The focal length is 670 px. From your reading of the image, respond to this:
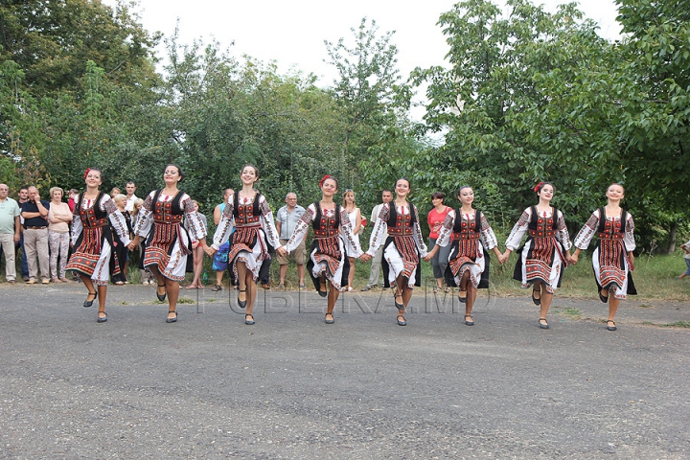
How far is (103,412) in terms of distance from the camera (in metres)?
4.74

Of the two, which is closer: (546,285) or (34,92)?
(546,285)

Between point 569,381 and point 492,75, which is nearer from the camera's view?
point 569,381

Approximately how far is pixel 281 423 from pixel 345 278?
4362mm

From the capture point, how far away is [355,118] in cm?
2789

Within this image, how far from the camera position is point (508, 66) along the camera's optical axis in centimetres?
1812

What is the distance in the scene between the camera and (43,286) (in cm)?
1255

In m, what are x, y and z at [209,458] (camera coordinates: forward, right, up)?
(3.97, -0.80, -1.36)

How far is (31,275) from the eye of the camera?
1296 cm

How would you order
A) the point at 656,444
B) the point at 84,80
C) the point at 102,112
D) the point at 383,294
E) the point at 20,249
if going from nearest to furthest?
the point at 656,444
the point at 383,294
the point at 20,249
the point at 102,112
the point at 84,80

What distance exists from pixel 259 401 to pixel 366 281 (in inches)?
360

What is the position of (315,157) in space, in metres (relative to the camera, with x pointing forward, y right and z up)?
(17.55, -0.77, 1.90)

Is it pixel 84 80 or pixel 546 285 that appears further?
pixel 84 80

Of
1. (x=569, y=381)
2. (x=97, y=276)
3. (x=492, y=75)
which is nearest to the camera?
(x=569, y=381)

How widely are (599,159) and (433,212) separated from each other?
3.13 meters

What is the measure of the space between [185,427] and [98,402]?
91 cm

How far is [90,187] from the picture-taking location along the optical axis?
8570mm

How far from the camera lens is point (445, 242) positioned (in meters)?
9.32

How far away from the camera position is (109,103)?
21812 millimetres

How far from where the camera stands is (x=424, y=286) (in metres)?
13.8

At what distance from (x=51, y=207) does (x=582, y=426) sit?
11.5 meters

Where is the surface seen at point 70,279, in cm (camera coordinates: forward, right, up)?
(1352, -554, -100)

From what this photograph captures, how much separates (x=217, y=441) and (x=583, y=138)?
409 inches
